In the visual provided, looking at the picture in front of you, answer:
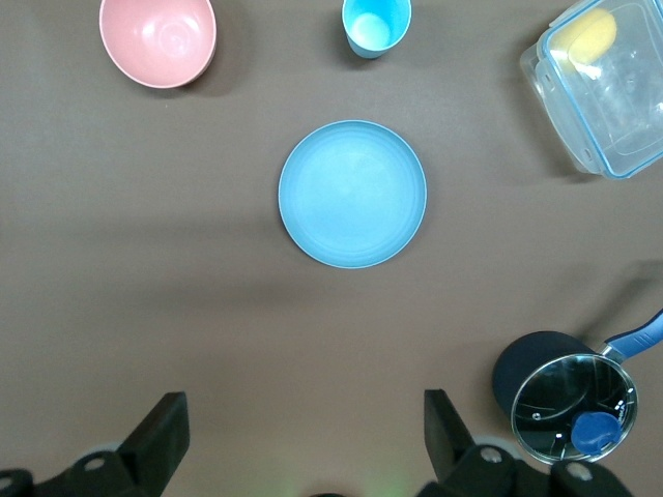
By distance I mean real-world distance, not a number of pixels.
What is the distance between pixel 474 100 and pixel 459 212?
0.15 meters

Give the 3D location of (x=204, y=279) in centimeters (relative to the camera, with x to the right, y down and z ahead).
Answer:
(-18.9, 4.2, 58.3)

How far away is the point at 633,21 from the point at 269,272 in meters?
0.56

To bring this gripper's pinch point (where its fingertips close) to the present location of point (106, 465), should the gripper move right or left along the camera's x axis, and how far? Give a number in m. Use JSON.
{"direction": "left", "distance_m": 0.048}

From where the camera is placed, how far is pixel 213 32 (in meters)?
0.48

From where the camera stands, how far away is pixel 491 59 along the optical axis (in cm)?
52.5

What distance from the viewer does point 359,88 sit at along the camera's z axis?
0.53 metres

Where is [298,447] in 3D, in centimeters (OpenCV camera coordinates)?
(-5.6, 31.7, 63.9)

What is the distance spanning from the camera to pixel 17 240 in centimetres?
57.0

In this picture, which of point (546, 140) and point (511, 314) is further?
point (511, 314)

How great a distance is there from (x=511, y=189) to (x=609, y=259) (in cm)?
18.4

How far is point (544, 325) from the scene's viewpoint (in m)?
0.60

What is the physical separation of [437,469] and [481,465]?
0.116 feet

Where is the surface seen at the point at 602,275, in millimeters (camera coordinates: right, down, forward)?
(395, 38, 585)

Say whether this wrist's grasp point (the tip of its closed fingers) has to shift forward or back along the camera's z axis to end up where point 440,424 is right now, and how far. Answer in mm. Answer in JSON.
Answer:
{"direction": "back", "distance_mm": 40}

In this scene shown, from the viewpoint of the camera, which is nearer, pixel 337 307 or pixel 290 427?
pixel 337 307

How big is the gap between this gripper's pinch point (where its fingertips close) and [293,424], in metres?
0.52

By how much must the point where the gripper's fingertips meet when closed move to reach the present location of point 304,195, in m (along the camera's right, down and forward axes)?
(-0.031, -0.136, 0.392)

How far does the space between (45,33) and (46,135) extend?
0.13m

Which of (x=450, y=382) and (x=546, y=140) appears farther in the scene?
(x=450, y=382)

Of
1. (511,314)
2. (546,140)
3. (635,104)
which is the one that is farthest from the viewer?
(511,314)

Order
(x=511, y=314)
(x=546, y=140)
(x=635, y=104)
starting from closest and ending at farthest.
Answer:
(x=635, y=104) → (x=546, y=140) → (x=511, y=314)

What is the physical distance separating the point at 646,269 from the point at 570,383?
21.1 centimetres

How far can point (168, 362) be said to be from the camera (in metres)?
0.61

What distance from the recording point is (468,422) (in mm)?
633

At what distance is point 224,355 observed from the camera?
0.61 m

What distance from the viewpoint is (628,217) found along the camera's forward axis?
56.7 centimetres
